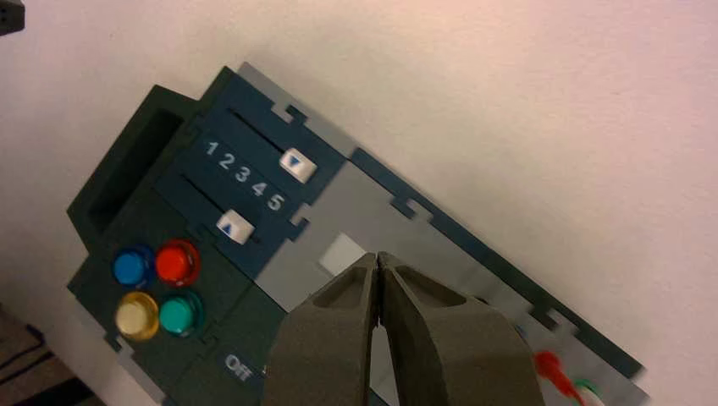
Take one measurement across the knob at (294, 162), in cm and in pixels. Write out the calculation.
True size: about 2.0 cm
Opposite edges: (284, 154), (310, 175)
Size in pixels = sqrt((310 - 284)^2 + (175 - 154)^2) = 33 px
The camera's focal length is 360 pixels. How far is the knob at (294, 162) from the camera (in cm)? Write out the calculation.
Depth = focal length * true size / size in pixels = 360 * 2.0 / 33 = 21.8 cm
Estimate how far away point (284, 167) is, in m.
0.222
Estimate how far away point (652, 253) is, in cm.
26.6
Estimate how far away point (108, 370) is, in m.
0.346
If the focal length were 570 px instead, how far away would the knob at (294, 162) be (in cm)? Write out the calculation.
Depth = focal length * true size / size in pixels = 570 * 2.0 / 33 = 34.5 cm
